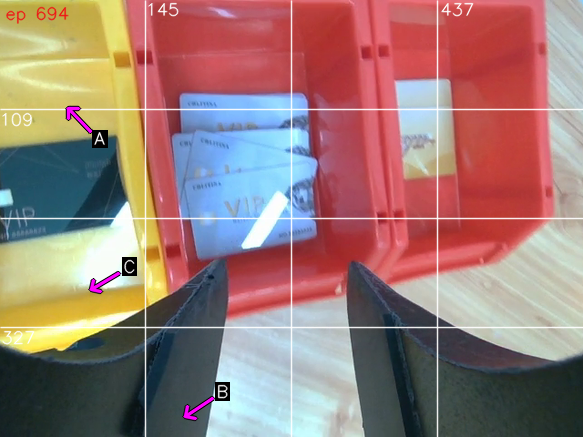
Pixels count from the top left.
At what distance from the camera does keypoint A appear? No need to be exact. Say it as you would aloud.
Twenty-three centimetres
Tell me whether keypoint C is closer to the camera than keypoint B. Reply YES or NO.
NO
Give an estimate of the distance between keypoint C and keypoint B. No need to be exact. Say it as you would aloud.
Nineteen centimetres
